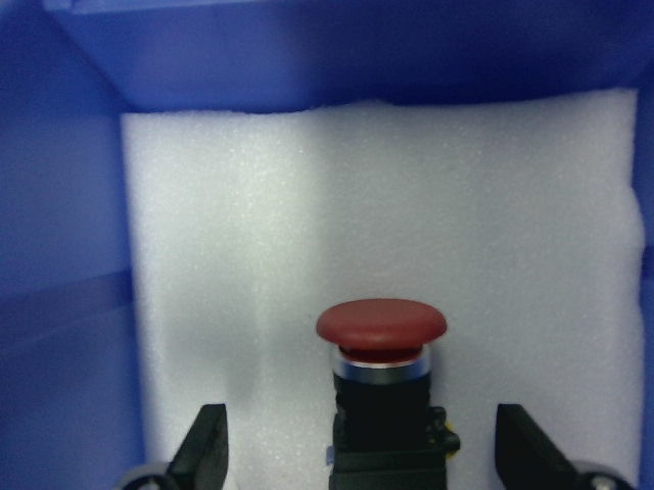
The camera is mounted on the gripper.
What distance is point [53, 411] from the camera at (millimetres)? 122 mm
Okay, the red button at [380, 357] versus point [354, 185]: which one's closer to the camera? the red button at [380, 357]
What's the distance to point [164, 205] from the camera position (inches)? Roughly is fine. 6 in
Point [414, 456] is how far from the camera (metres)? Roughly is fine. 0.13 m
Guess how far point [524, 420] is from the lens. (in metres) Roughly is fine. 0.13 m
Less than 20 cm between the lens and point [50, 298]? yes
